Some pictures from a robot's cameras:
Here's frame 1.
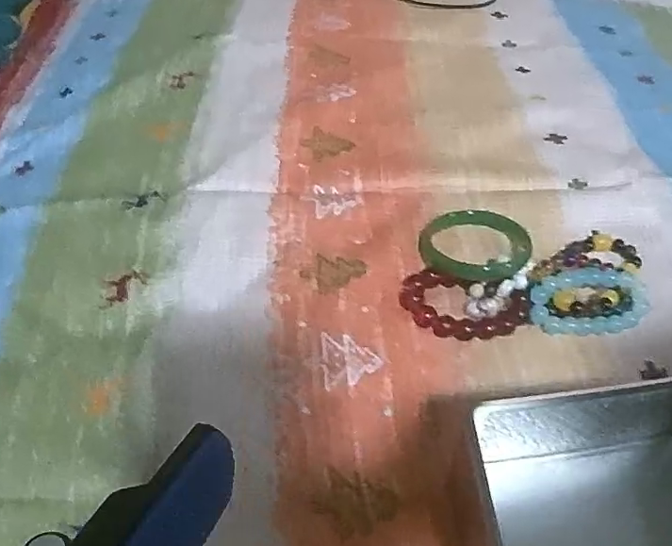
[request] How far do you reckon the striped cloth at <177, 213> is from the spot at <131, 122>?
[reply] around 13.6 centimeters
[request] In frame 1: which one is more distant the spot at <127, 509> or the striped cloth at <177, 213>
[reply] the striped cloth at <177, 213>
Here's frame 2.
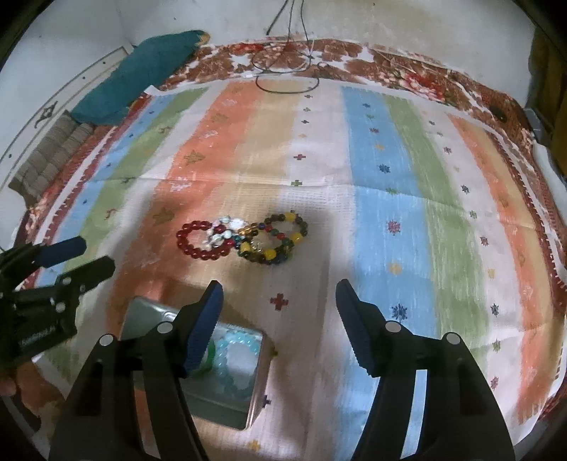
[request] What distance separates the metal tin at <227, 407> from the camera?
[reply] around 16.7 centimeters
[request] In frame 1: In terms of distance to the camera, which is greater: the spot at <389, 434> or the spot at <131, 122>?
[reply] the spot at <131, 122>
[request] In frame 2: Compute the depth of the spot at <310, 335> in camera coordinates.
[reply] around 20.9 centimeters
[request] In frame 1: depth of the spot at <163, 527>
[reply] around 8.9 centimeters
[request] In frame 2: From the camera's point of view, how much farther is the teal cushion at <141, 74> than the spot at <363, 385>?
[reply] around 34.2 centimeters
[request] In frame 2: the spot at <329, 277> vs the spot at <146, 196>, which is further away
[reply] the spot at <146, 196>
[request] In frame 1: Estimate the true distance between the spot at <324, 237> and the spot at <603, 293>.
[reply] around 18.8 centimeters
